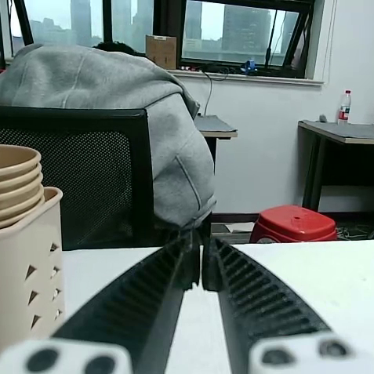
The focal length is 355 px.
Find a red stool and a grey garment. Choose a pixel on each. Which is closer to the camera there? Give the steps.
Red stool: pixel (296, 223), depth ≈ 105.8 cm
Grey garment: pixel (103, 102), depth ≈ 57.7 cm
Comparison: 57.7 < 105.8
Closer: grey garment
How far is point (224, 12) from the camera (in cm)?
152.5
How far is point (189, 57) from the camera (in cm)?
156.7
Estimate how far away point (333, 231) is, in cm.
105.8
